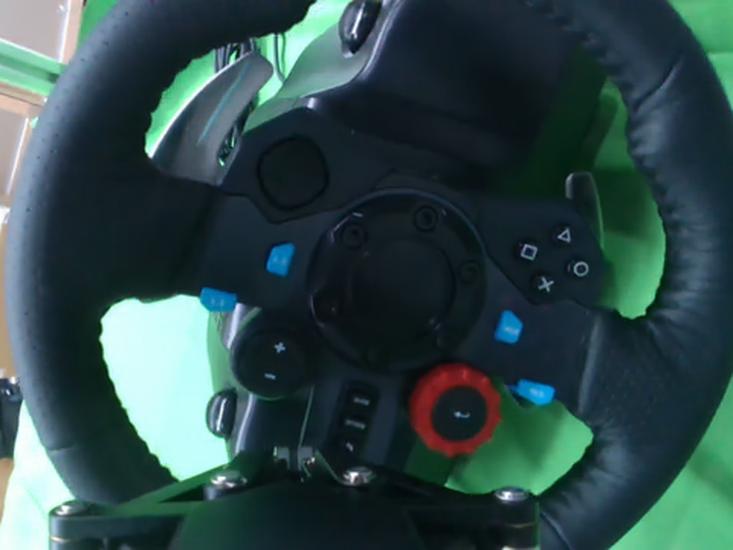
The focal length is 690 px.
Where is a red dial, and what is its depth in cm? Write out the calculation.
Location: (455, 399)
Opposite edges: (428, 373), (481, 444)
Size in pixels = √((481 - 428)² + (444 - 373)²) = 89 px
True size ≈ 3.5 cm
Depth = focal length · true size / size in pixels = 690 · 3.5 / 89 = 27.1 cm
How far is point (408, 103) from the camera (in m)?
0.31
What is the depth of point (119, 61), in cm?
21.9
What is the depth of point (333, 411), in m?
0.27
